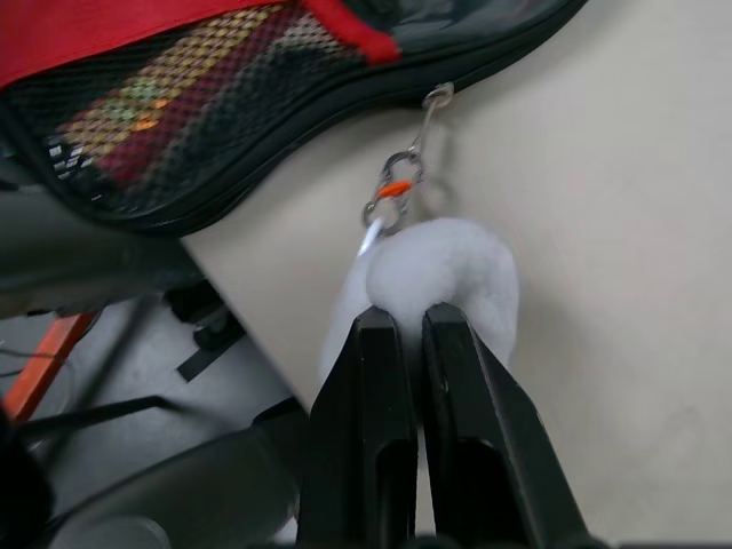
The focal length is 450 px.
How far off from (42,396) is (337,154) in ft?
3.330

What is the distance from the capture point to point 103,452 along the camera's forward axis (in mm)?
927

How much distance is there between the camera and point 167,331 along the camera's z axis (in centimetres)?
97.1

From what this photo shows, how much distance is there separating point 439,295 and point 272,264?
0.090m

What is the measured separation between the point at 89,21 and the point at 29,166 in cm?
5.7

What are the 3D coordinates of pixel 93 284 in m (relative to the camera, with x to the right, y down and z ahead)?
(-0.221, 0.008, 0.372)

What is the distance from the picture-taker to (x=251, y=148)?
154mm

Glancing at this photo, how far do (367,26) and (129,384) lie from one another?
0.986 metres

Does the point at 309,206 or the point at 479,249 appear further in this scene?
the point at 309,206

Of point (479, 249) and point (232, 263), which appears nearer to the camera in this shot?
point (479, 249)

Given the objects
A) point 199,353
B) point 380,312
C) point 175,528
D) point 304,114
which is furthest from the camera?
point 199,353

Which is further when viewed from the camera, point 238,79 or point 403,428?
point 238,79

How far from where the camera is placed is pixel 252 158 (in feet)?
0.511

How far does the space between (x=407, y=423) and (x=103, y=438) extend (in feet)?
3.520

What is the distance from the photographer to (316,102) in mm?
154

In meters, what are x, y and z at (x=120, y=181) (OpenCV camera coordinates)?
(-0.082, -0.032, 0.154)

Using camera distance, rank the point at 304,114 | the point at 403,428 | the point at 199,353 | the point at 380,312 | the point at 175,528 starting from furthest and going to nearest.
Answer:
the point at 199,353, the point at 175,528, the point at 304,114, the point at 380,312, the point at 403,428

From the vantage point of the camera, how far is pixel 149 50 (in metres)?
0.161

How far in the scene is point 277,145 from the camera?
15.7 cm

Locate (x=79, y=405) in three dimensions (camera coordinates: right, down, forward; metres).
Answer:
(-0.590, 0.277, 0.941)

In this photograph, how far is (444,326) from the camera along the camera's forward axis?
7.9 centimetres

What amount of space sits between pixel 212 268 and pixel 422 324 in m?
0.105

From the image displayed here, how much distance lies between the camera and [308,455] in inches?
2.45
